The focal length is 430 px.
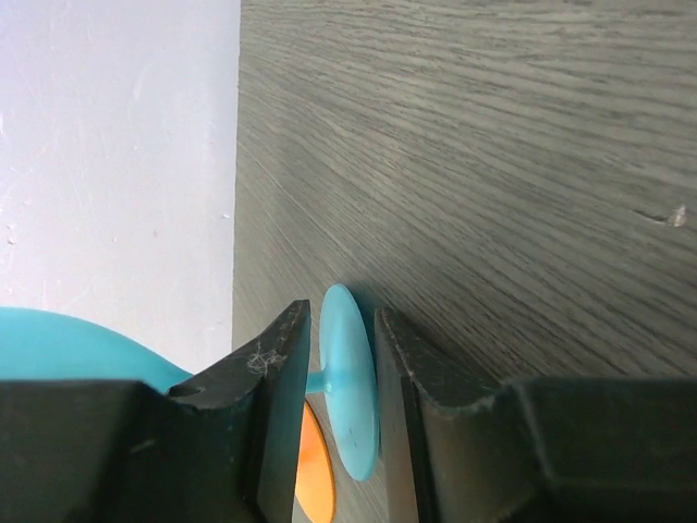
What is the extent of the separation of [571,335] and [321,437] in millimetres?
160

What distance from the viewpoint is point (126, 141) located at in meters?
0.314

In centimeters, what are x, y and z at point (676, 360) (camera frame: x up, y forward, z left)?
(-1.6, 7.0, -5.5)

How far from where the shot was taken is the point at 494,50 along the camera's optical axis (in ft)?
0.315

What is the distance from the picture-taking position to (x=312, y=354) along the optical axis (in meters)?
0.217

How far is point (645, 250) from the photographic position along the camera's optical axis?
0.239ft

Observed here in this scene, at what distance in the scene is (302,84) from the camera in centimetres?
19.2

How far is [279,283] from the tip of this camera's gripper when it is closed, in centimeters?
10.8

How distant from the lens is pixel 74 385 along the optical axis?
0.035 m

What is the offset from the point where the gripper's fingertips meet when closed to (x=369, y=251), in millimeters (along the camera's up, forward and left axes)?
(21, 6, -10)

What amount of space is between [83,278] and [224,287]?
118mm

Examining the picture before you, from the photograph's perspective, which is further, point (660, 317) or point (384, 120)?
point (384, 120)

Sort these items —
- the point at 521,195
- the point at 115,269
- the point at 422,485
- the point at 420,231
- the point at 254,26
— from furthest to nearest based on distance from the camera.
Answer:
the point at 115,269 > the point at 254,26 > the point at 420,231 > the point at 521,195 > the point at 422,485

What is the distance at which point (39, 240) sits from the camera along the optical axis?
0.320 metres

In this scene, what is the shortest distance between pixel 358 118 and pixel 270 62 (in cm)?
10.2

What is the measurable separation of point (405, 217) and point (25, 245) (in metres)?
0.320

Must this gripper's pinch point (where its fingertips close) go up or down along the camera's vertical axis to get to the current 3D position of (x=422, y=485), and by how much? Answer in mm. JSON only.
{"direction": "down", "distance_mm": 17}

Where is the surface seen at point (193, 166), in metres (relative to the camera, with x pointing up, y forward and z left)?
(0.079, 0.345, 0.126)

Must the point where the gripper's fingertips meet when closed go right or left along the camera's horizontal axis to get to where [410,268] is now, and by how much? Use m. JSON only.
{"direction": "right", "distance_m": 0.022}

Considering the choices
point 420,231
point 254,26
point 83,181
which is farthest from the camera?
point 83,181

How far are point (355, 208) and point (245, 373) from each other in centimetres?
9.0

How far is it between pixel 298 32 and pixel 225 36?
0.500ft

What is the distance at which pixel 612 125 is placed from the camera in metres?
0.075

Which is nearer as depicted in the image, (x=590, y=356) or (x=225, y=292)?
(x=590, y=356)

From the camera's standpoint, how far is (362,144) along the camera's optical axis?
152mm

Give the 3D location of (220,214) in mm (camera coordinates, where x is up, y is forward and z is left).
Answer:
(43, 373, 112)

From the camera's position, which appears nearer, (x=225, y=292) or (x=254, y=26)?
(x=254, y=26)
